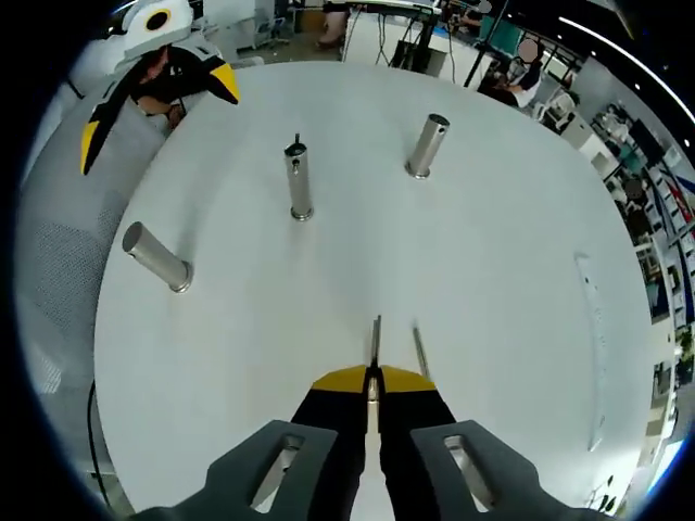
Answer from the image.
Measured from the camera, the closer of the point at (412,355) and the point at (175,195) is the point at (412,355).
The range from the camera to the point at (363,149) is 22.0 cm.
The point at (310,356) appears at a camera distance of 13.7 cm.
